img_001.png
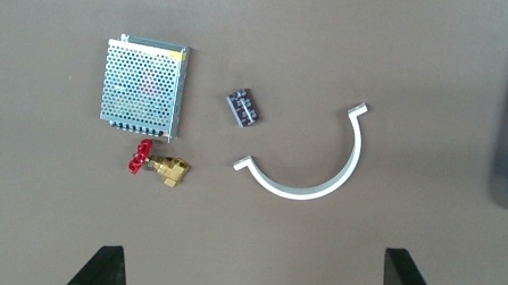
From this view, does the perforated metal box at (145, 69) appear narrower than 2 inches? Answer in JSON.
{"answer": false}
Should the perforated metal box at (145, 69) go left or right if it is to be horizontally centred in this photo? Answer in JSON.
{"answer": "right"}
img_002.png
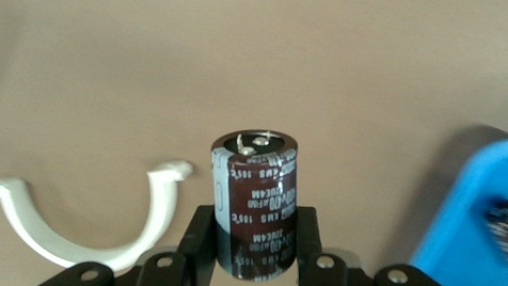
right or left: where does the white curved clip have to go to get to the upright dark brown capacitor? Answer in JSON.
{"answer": "right"}
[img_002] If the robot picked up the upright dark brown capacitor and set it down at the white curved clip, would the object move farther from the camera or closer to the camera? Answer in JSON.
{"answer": "farther"}
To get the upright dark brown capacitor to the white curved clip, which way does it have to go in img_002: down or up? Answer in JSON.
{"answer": "down"}
